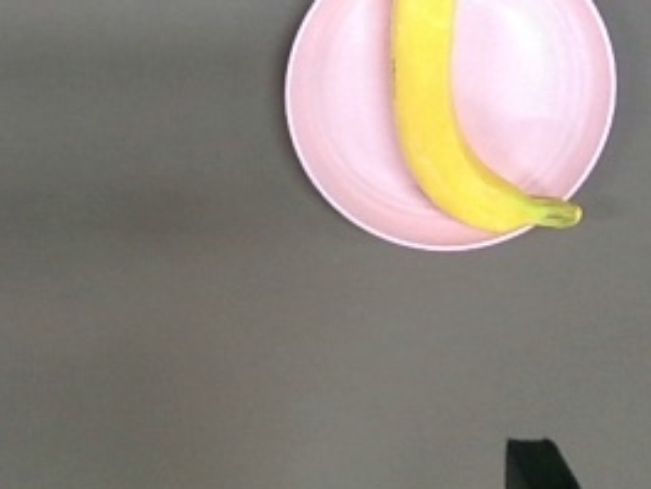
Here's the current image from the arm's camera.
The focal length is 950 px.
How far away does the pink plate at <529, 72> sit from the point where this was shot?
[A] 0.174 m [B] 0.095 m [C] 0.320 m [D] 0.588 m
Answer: [D] 0.588 m
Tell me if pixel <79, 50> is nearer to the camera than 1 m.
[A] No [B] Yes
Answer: [B] Yes
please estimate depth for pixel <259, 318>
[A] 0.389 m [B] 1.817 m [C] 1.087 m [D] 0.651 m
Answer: [D] 0.651 m
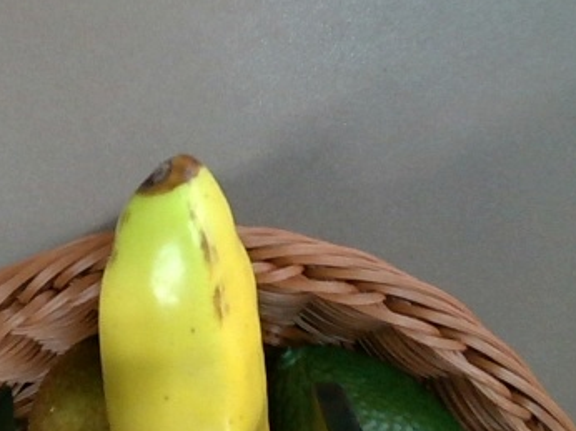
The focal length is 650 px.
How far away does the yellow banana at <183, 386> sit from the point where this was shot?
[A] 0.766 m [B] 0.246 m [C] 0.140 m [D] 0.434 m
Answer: [C] 0.140 m
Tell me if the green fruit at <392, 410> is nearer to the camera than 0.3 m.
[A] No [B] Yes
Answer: [B] Yes
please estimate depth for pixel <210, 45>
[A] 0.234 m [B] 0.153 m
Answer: [A] 0.234 m
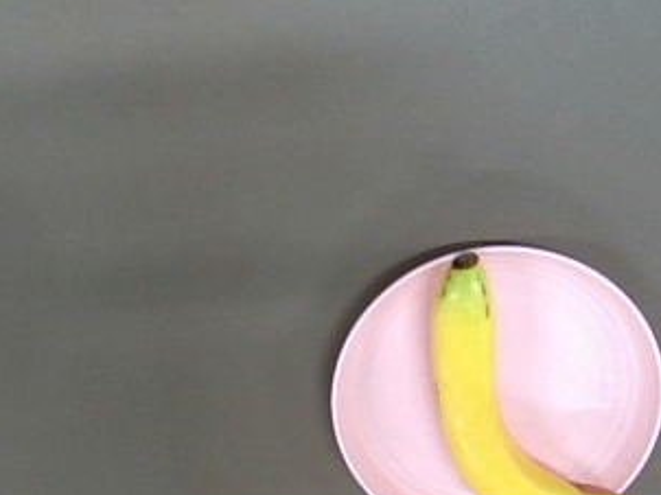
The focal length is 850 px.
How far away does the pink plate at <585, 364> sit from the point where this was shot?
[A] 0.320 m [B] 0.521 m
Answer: [B] 0.521 m
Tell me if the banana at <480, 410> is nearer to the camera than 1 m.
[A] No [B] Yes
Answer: [B] Yes
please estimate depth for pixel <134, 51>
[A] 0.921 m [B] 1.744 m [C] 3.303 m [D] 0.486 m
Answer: [D] 0.486 m
